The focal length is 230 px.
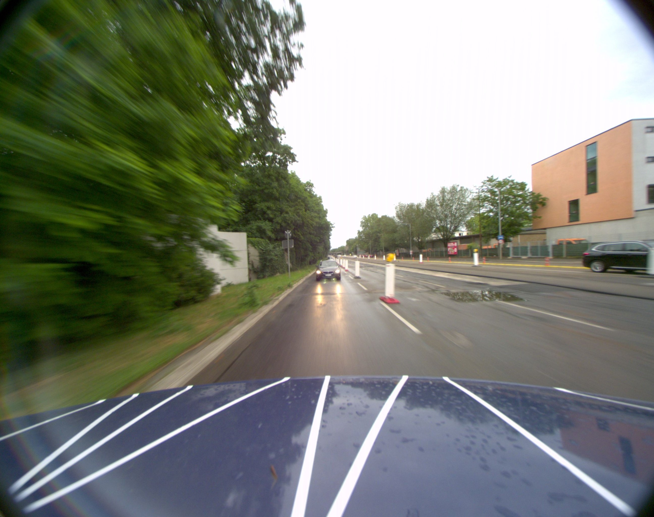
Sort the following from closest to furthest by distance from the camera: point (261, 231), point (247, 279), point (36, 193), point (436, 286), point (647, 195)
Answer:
point (36, 193)
point (436, 286)
point (247, 279)
point (261, 231)
point (647, 195)

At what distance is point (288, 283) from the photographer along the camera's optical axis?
13.8 meters

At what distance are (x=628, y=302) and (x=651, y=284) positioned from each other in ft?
13.0

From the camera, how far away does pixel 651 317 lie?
548cm

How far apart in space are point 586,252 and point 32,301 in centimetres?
2138

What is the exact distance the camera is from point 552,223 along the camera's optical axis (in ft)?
108

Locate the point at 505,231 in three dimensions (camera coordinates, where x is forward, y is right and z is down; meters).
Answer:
(34.41, 26.53, -4.45)

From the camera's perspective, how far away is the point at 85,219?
3.25 meters

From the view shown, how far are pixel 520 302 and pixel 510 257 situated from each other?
1318 inches

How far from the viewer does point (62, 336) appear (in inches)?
165

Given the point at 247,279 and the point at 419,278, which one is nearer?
the point at 419,278

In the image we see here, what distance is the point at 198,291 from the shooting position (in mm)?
10350

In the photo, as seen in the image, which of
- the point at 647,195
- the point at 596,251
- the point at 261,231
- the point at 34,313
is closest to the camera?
the point at 34,313

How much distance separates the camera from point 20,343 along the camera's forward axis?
12.3 ft

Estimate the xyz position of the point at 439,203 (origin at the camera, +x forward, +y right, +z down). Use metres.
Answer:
(53.85, 26.03, -13.50)

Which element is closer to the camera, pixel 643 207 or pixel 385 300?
pixel 385 300

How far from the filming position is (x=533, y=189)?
3590 centimetres

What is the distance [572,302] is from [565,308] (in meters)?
1.02

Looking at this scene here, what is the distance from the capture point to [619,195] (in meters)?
25.1

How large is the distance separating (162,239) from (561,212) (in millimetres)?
45051

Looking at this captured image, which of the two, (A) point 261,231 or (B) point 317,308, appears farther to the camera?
(A) point 261,231

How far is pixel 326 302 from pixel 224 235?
13092mm

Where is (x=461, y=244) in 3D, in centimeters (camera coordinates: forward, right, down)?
(5607, 3260, -399)
